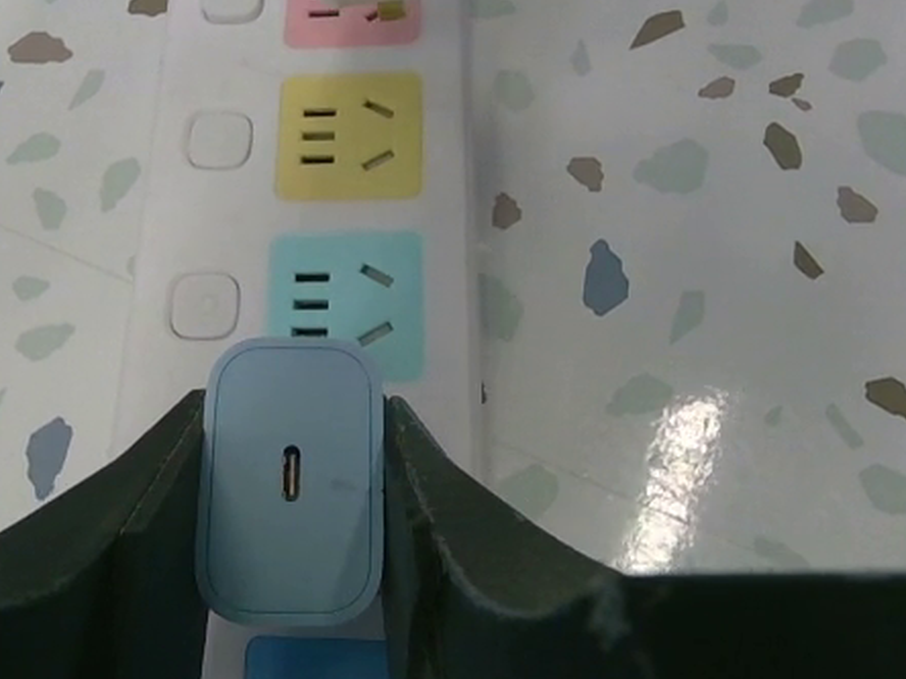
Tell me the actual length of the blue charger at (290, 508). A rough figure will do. 42 millimeters, roughly.
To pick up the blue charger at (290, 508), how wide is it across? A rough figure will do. That'd be about 27 millimeters.
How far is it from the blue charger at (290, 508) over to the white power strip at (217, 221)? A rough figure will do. Somewhere around 83 millimeters.
